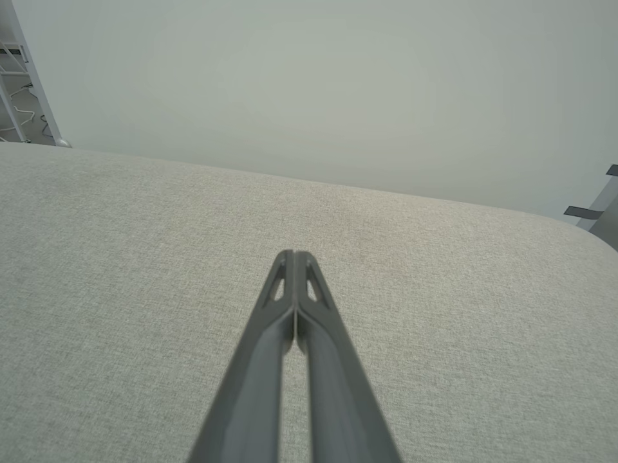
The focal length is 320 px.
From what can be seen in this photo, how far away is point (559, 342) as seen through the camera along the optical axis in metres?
0.27

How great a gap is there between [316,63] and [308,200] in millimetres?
279

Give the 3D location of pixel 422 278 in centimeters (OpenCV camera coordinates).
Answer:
(10.7, 4.5, 30.9)

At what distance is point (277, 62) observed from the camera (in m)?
0.55

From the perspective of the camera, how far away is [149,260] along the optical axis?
28.3 cm

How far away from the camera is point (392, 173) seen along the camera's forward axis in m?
0.64

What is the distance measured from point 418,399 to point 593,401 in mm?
132

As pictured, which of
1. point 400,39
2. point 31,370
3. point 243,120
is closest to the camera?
point 31,370

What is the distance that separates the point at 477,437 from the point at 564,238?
0.32m

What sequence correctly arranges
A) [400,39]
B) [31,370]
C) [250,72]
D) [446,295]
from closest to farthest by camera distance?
1. [31,370]
2. [446,295]
3. [400,39]
4. [250,72]

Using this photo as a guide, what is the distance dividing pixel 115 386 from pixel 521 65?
64.7cm

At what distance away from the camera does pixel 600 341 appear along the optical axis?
0.28 m

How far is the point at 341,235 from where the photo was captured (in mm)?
348

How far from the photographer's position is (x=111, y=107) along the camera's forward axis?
655 millimetres

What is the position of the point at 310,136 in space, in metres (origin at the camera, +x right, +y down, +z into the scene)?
(0.002, -0.187, 0.619)

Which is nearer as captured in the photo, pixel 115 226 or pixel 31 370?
pixel 31 370

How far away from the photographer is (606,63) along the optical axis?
0.47 meters

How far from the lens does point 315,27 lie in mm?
505

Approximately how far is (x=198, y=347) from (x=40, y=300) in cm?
14.0

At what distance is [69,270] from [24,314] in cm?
4.8

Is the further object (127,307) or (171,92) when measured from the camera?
(171,92)

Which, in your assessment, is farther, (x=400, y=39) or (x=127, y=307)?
(x=400, y=39)

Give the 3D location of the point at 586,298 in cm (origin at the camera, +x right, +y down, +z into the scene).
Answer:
(27.2, 6.6, 32.4)
